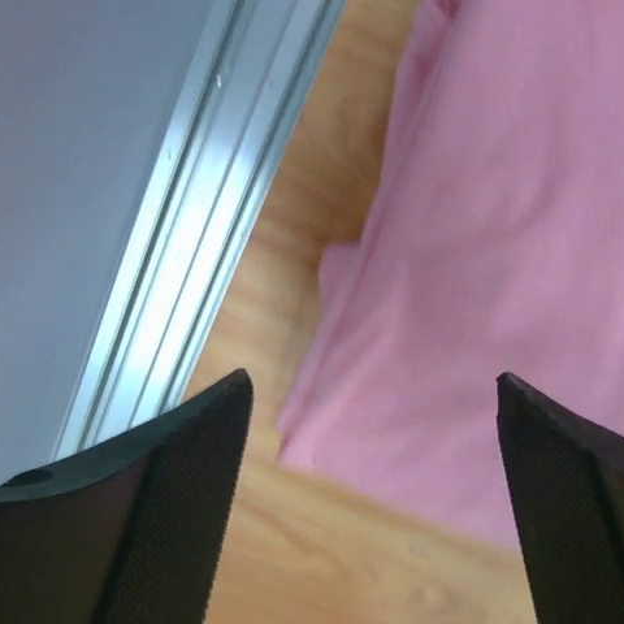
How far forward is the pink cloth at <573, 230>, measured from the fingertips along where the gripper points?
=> 6.9 centimetres
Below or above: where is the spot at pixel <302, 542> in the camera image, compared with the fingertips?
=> below
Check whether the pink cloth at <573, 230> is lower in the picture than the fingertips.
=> no
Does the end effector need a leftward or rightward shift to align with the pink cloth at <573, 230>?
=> right
